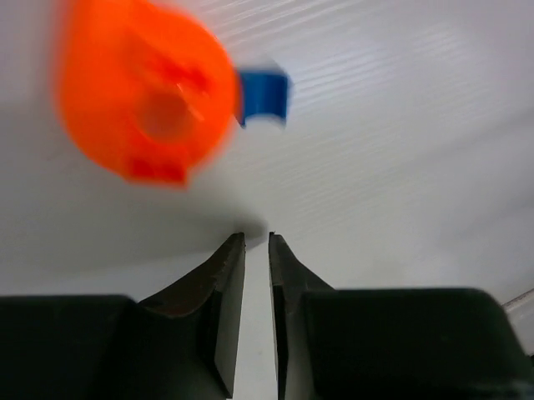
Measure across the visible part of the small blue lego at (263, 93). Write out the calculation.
Physical size ≈ 1.6 cm
Edge pixels: (263, 67), (263, 116)
Size in the image = 116 - 67 = 49 px
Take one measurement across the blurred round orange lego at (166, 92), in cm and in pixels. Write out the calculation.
Physical size ≈ 5.0 cm
Edge pixels: (54, 85), (240, 97)
Size in the image = sqrt((240 - 54)^2 + (97 - 85)^2) = 186 px
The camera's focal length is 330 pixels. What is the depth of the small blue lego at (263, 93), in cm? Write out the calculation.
Distance = focal length * physical size / size in the image = 330 * 1.6 / 49 = 10.8 cm
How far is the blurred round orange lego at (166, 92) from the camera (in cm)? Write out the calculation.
Distance = focal length * physical size / size in the image = 330 * 5.0 / 186 = 8.9 cm
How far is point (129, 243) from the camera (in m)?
0.13
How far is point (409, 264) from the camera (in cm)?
23.5
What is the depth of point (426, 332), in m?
0.03
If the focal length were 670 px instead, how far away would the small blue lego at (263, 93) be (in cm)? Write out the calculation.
Distance = focal length * physical size / size in the image = 670 * 1.6 / 49 = 21.9 cm
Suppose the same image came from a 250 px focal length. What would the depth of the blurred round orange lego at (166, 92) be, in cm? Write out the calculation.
Distance = focal length * physical size / size in the image = 250 * 5.0 / 186 = 6.7 cm
